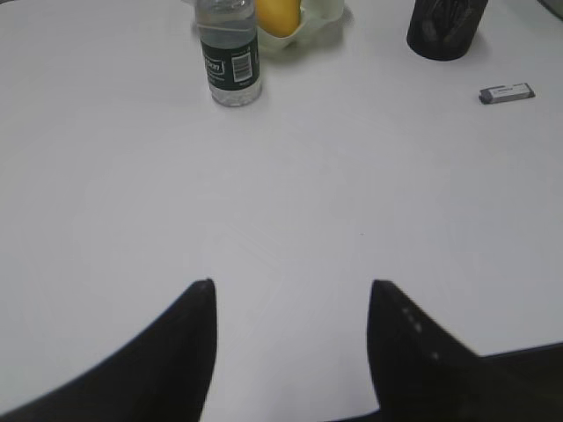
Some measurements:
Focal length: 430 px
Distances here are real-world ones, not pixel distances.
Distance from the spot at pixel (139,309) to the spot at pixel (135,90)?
260 mm.

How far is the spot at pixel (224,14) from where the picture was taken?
387 mm.

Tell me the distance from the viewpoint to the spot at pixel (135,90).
483 mm.

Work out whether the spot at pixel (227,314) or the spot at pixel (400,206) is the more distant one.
The spot at pixel (400,206).

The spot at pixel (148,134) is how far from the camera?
444 mm.

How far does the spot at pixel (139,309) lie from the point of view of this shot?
333 mm.

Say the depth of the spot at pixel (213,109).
468 mm.

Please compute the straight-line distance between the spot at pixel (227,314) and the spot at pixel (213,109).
233 mm.

